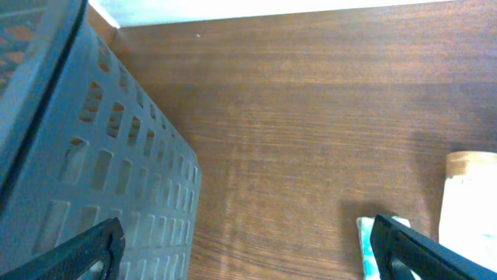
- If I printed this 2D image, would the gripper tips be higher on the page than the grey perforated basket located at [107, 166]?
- No.
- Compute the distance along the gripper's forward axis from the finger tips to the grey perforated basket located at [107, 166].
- Still 0.069 m.
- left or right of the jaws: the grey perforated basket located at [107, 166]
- Left!
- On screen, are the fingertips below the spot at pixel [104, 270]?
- No.
